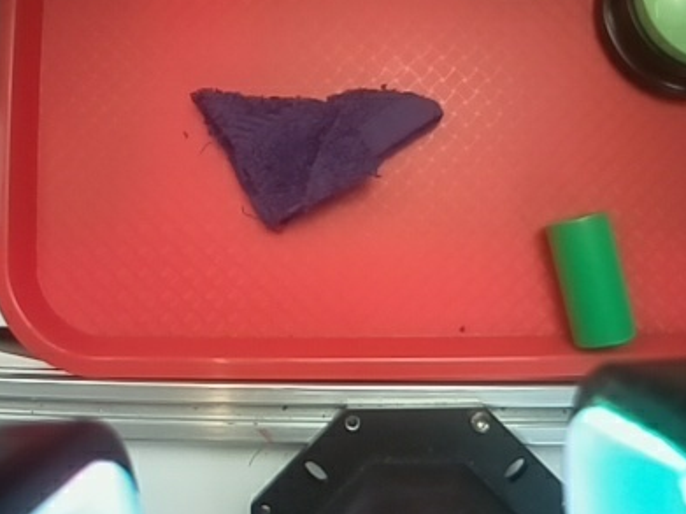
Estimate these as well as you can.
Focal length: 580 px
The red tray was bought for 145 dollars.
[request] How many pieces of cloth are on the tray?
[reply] one
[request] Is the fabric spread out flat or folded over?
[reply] folded over
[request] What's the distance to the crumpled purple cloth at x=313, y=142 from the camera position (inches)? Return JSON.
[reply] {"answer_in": 10.6}
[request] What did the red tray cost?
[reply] 145 dollars
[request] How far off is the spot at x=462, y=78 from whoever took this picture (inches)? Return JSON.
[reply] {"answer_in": 11.4}
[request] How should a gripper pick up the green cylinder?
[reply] Close the fingers gently across its curved sides so it doesn't roll away.
